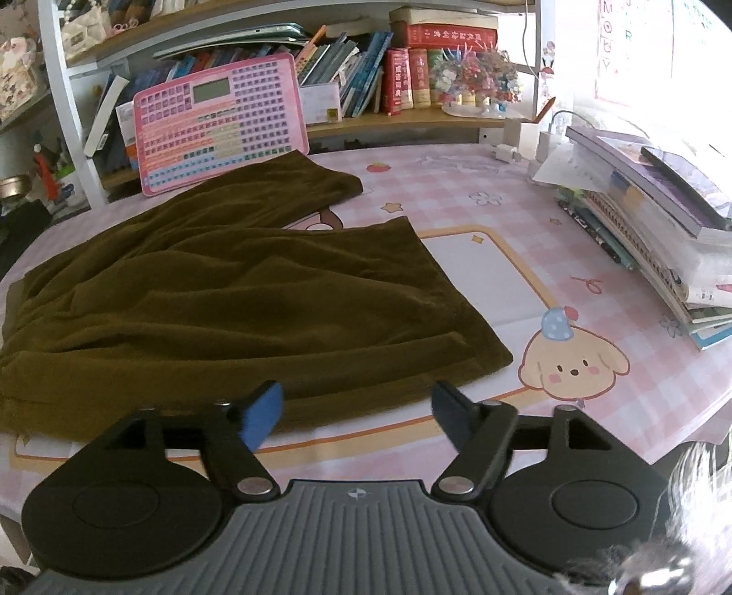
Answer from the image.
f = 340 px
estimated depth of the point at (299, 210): 38.0 centimeters
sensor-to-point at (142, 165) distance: 49.4 centimeters
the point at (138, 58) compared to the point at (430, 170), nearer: The point at (430, 170)
